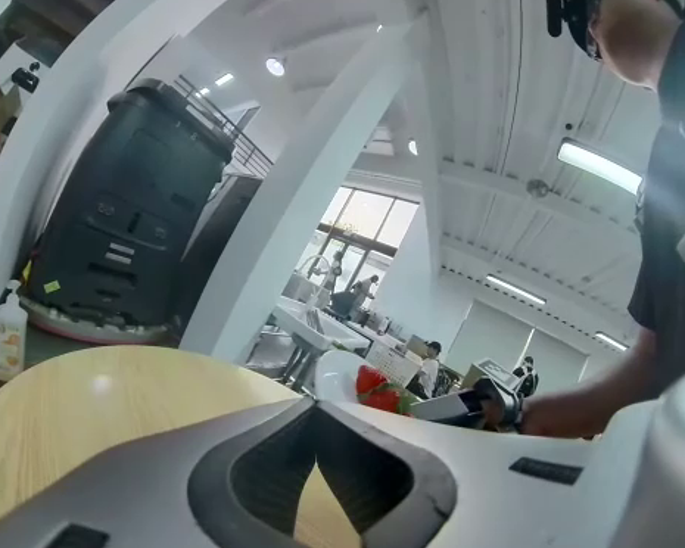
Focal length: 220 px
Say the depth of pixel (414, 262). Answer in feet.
16.1
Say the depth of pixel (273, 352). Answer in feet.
4.9
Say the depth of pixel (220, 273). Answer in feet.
2.6
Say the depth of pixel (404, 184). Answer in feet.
16.5
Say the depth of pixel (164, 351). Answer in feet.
1.0
